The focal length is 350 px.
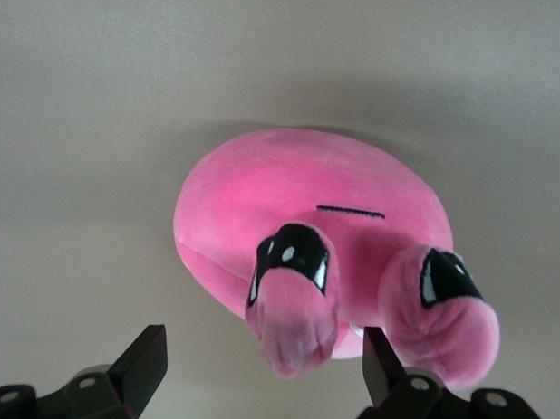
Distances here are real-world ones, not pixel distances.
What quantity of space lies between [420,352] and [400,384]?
0.040m

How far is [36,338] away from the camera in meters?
0.355

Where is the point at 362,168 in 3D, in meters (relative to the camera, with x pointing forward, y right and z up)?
(0.191, 0.045, 0.022)

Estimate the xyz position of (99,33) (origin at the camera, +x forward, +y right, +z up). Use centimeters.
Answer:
(25.5, -13.0, 12.6)

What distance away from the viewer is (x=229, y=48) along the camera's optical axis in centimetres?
26.0

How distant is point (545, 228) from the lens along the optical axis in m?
0.321

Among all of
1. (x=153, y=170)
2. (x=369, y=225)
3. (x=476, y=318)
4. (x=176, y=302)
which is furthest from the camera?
(x=176, y=302)

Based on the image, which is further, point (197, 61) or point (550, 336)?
point (550, 336)

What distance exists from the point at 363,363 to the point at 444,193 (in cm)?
20.8

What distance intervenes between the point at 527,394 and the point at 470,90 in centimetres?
36.6

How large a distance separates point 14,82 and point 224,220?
210 millimetres

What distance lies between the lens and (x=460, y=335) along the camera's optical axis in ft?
0.427

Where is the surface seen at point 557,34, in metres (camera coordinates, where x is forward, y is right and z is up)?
(0.261, 0.209, 0.131)

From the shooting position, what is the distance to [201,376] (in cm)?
37.9

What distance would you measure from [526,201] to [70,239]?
41.2cm

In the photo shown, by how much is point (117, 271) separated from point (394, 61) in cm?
29.9

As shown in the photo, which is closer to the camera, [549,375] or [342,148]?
[342,148]

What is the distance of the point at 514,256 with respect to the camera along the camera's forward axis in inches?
13.06

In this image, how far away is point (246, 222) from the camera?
185 millimetres

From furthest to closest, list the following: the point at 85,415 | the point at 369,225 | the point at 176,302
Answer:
the point at 176,302 → the point at 369,225 → the point at 85,415

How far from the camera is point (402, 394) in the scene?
0.327ft

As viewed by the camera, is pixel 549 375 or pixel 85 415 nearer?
pixel 85 415

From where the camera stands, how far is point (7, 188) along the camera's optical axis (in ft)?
0.972
